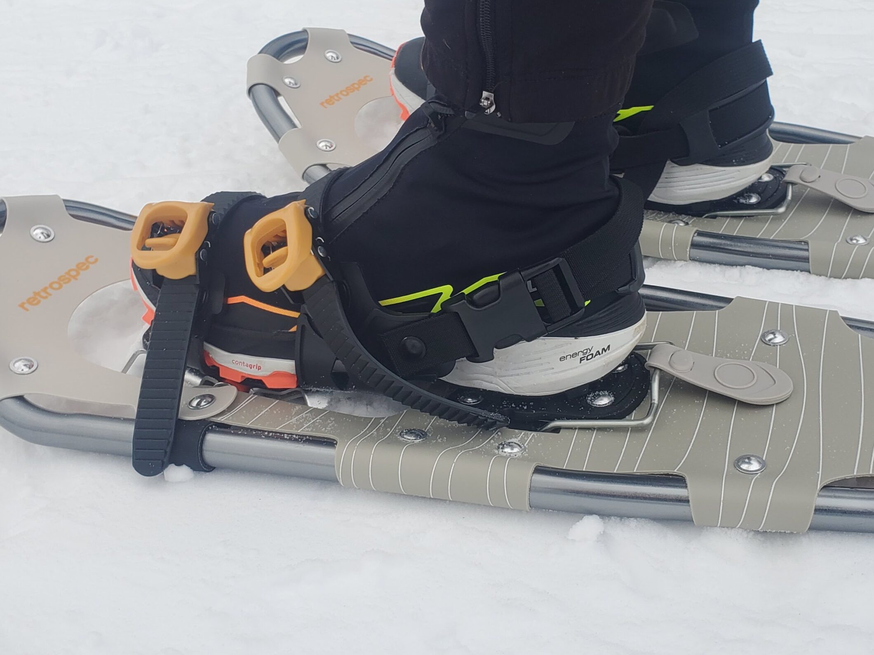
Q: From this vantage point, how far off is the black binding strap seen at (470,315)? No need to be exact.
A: Around 28 inches.
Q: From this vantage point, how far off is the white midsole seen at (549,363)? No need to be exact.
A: Around 30 inches.
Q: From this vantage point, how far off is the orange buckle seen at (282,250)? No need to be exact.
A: Around 28 inches.
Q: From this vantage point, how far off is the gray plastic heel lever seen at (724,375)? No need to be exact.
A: Around 31 inches.
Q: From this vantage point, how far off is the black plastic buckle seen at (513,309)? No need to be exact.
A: Around 28 inches.
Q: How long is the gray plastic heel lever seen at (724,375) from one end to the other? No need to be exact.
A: Around 3 inches.
